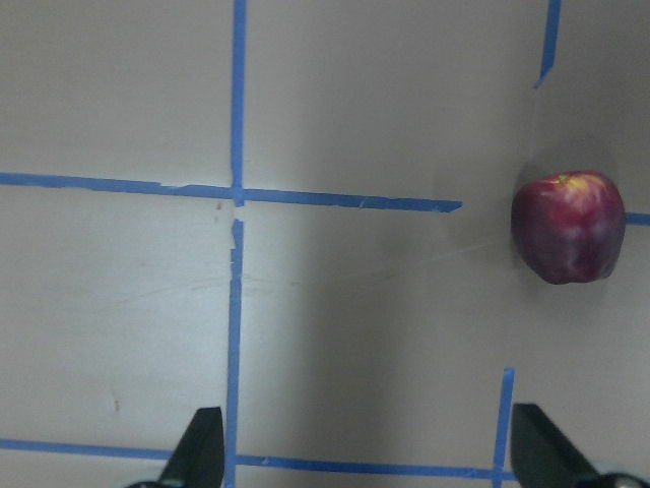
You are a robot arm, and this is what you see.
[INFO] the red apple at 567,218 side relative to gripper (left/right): Right
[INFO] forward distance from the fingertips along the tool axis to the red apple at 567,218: 6.9 inches
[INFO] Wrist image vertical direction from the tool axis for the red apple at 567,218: Up
